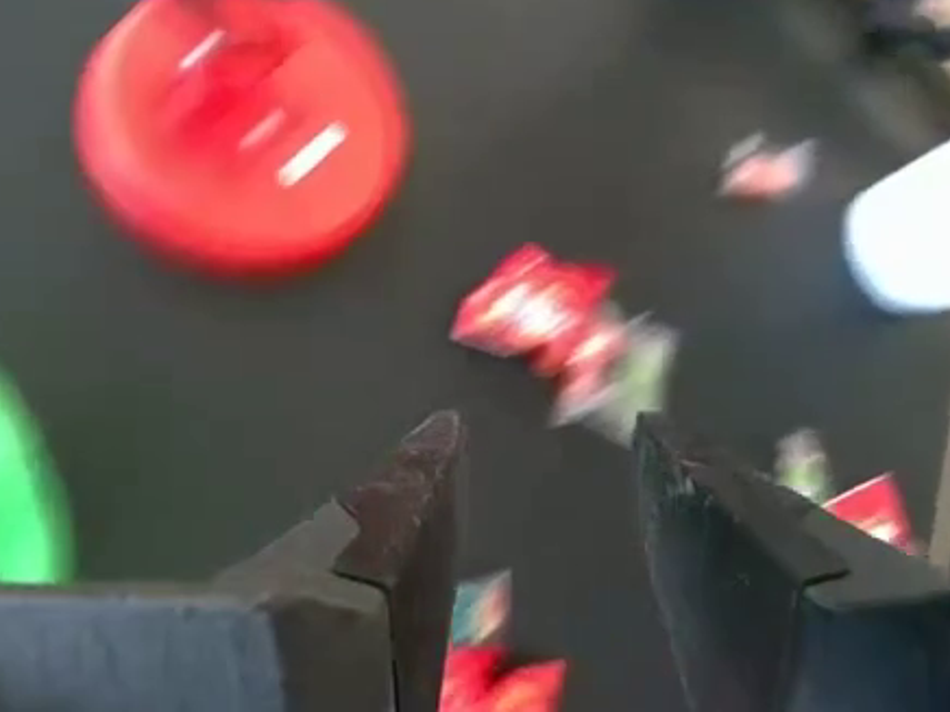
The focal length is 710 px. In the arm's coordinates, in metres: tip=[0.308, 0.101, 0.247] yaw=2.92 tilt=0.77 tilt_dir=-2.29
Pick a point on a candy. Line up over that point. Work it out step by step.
Candy: at (543, 308)
Spot straight below the gripper: (287, 519)
Error right in the picture ~ 0.127 m
Error up in the picture ~ 0.116 m
Picture right, in the arm's axes = (cos(yaw), sin(yaw)) = (cos(2.92), sin(2.92)) = (-0.976, 0.220)
Picture up, in the arm's axes = (-sin(yaw), cos(yaw)) = (-0.220, -0.976)
Move = error right * picture right + error up * picture up = 0.127 * (-0.976, 0.220) + 0.116 * (-0.220, -0.976) = (-0.149, -0.085) m
Goal = tip + move = (0.308, 0.101) + (-0.149, -0.085) = (0.159, 0.016) m
Length of the move = sqrt((-0.149)**2 + (-0.085)**2) = 0.172 m
Lined up before moving (within 0.02 m)? 0.172 >= 0.02, so no
